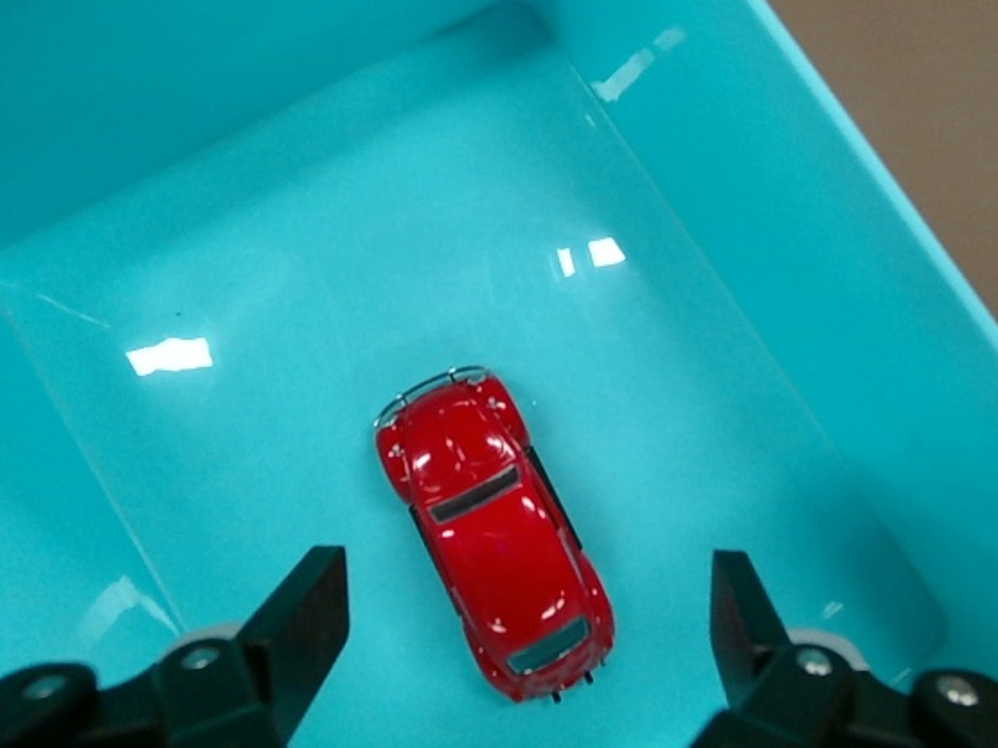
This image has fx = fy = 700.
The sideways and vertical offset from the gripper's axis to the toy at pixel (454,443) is one inch to the left and one inch up.
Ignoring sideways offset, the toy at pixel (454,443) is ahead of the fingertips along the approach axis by two inches.
